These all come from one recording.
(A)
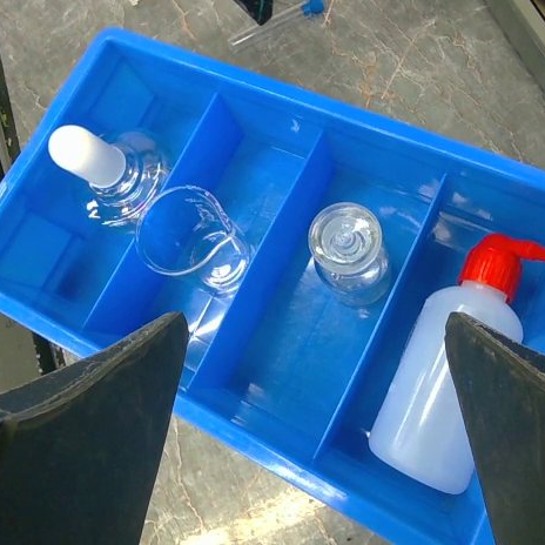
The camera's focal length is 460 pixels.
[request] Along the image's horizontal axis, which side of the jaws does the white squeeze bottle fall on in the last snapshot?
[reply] right
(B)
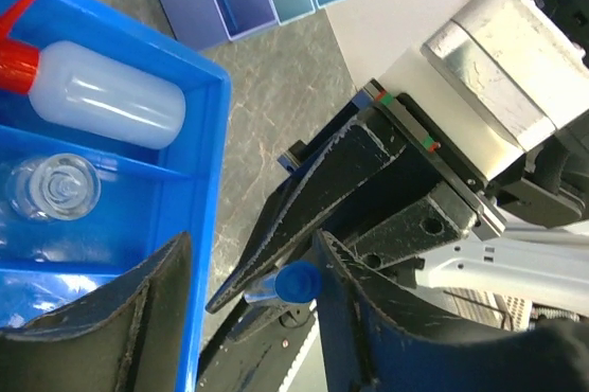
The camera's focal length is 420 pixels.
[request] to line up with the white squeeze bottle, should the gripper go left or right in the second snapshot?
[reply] left
